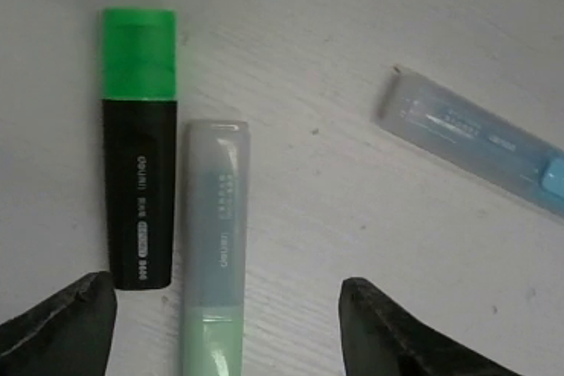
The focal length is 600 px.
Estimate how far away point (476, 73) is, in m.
0.255
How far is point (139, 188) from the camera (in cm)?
22.2
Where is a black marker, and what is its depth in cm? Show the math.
Location: (137, 37)
Edge pixels: (139, 9), (139, 288)
Size in the image = 288 − 9 = 279 px
True size ≈ 10.3 cm
Depth = focal length × true size ÷ size in the image = 600 × 10.3 ÷ 279 = 22.2 cm
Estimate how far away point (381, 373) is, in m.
0.104
